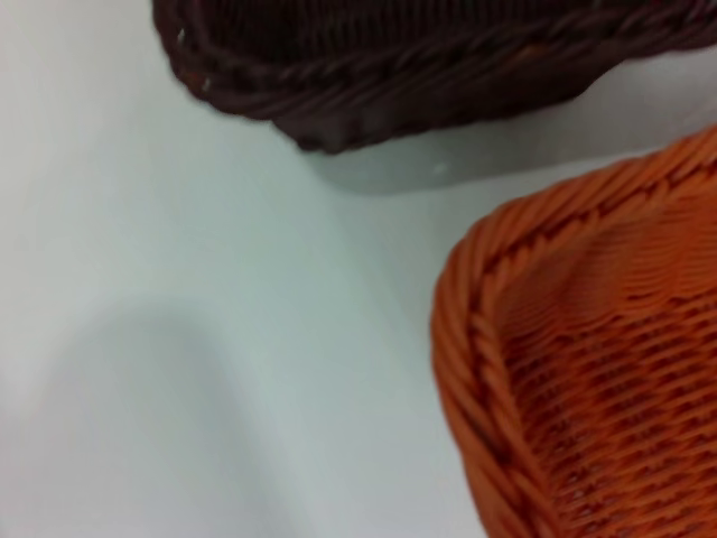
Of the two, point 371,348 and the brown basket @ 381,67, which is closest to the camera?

The brown basket @ 381,67.

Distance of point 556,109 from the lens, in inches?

12.1 inches.

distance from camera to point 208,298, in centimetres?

29.2 centimetres.

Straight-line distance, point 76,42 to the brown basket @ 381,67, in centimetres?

18.7 centimetres.

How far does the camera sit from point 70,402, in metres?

0.285 metres.

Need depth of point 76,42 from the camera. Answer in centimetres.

31.7 centimetres.

